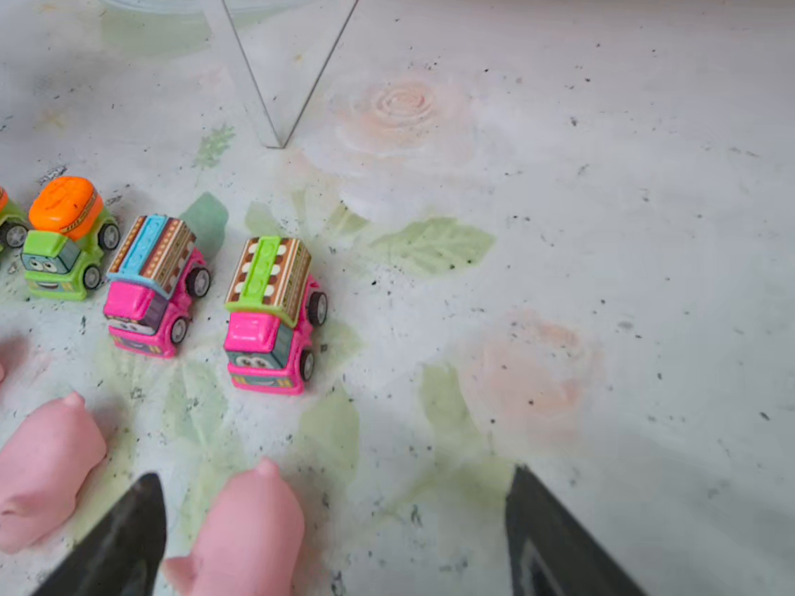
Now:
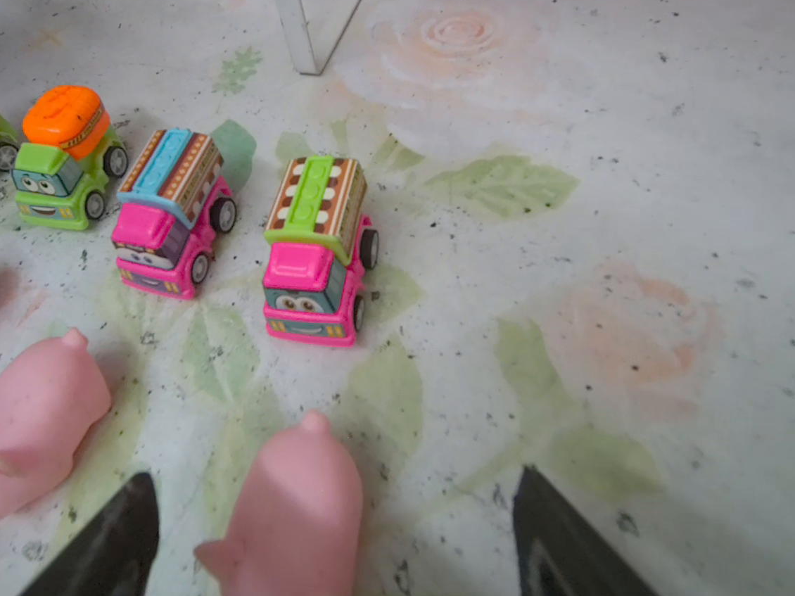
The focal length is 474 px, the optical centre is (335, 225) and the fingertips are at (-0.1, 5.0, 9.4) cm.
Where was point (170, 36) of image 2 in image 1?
[156, 115]
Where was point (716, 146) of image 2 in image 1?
[611, 203]
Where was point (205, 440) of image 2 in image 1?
[183, 478]
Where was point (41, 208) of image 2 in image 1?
[46, 284]
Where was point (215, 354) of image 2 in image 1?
[192, 405]
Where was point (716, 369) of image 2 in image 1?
[595, 400]
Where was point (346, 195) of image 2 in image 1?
[289, 270]
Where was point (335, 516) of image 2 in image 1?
[275, 541]
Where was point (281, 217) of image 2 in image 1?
[237, 291]
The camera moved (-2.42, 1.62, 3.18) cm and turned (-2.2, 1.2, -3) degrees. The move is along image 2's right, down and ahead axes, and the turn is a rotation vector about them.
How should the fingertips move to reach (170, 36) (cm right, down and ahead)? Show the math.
In image 1: (156, 115)
Lens distortion: small, but non-square pixels can throw off triangulation
Depth ≈ 26.9 cm
Right of the camera ≈ -9.4 cm
Down from the camera ≈ -10.1 cm
Offset = (right, down, depth) − fingertips = (-9.4, -10.1, 26.9) − (-0.1, 5.0, 9.4) = (-9.3, -15.1, 17.5) cm
Between the fingers? no
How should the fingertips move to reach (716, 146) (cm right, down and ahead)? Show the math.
In image 1: (611, 203)
Lens distortion: small
Corrected for the turn = (611, 203) rotated by (2.2, -1.2, 3) degrees = (600, 199)
Shift in x = 600 − 716 = -116 px
Pixels from centre = 600 − 335 = 265 px
Depth = (focal length × move right − pixels from centre × move ahead) ÷ shift = (474 × (-2.42) − 265 × 3.18) ÷ (-116) = (-1147.08 − 842.7) ÷ (-116) = -1989.78 ÷ (-116) = 17.2 cm
Right of the camera ≈ 13.9 cm
Down from the camera ≈ -2.7 cm
Offset = (right, down, depth) − fingertips = (13.9, -2.7, 17.2) − (-0.1, 5.0, 9.4) = (14.0, -7.7, 7.8) cm
Between the fingers? no
